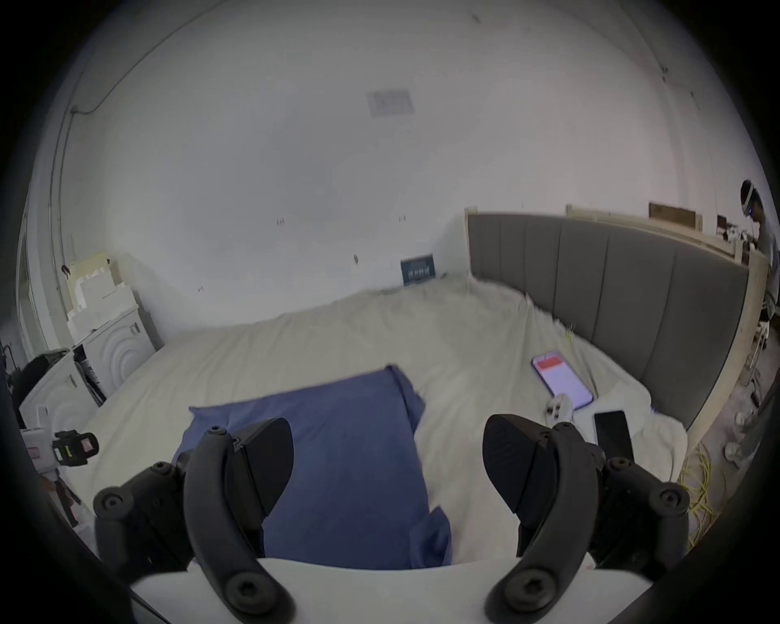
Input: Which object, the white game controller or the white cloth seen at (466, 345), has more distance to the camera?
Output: The white cloth.
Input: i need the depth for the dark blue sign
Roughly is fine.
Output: 121 cm.
